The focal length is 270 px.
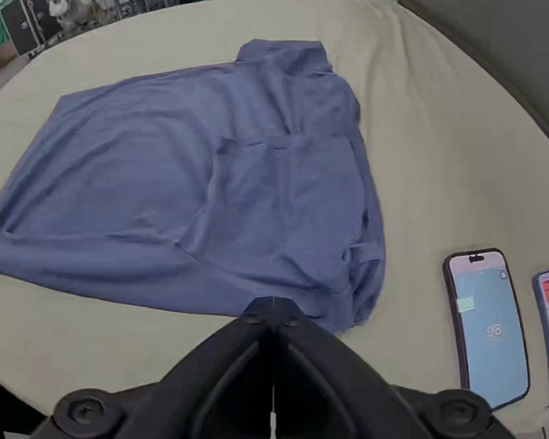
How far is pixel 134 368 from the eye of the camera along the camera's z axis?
20.4 centimetres

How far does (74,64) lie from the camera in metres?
0.667

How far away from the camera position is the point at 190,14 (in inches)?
31.95

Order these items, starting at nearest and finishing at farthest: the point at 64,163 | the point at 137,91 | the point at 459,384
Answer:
1. the point at 459,384
2. the point at 64,163
3. the point at 137,91

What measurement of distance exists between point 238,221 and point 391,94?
34.0 cm

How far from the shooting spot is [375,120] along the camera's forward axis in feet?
1.184

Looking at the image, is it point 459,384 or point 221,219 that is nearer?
point 459,384

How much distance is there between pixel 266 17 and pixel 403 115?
601 mm

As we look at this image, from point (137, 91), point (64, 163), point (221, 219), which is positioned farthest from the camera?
point (137, 91)

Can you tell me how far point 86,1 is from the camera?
2186mm

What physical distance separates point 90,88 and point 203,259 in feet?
1.931

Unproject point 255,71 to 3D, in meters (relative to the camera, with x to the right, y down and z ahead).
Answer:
(-0.034, -0.261, 0.432)

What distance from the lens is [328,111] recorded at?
0.355m

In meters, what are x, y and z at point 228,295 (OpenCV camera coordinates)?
(-0.040, 0.068, 0.232)

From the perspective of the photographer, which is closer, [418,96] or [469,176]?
[469,176]

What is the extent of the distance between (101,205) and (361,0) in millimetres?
1143

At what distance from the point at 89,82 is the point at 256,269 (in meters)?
0.678

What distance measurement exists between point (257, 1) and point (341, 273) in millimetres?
1098

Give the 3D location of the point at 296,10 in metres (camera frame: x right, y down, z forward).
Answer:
(0.075, -0.688, 0.712)

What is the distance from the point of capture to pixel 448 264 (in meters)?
0.232

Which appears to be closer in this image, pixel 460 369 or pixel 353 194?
pixel 460 369

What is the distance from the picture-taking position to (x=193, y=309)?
232mm

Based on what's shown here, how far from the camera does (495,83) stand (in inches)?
16.75
